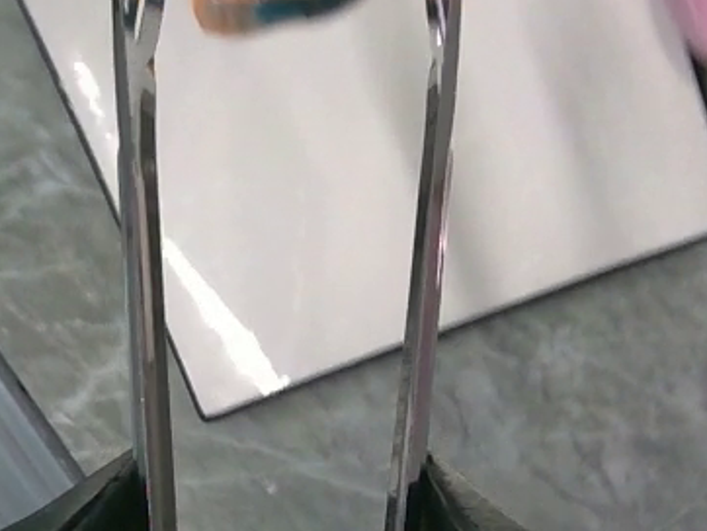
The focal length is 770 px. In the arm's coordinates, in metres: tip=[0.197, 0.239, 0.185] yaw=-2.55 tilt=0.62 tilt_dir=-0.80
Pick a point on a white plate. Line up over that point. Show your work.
White plate: at (590, 170)
Going straight down, the gripper lands at: (349, 311)
Gap right in the picture ≈ 0.087 m
Gap up in the picture ≈ 0.054 m
Picture right, in the arm's axes = (cos(yaw), sin(yaw)) = (cos(-2.55), sin(-2.55)) = (-0.830, -0.558)
Picture up, in the arm's axes = (-sin(yaw), cos(yaw)) = (0.558, -0.830)
Move = gap right × picture right + gap up × picture up = 0.087 × (-0.830, -0.558) + 0.054 × (0.558, -0.830) = (-0.042, -0.093) m
New position = tip + move = (0.197, 0.239) + (-0.042, -0.093) = (0.155, 0.146) m
Distance to move = √((-0.042)² + (-0.093)²) = 0.102 m
Lined up before the move (within 0.02 m)? 0.102 ≥ 0.02, so no
